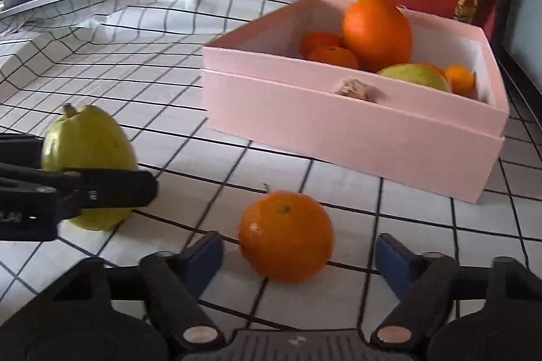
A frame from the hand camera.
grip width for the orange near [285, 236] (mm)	41
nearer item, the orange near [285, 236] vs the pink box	orange
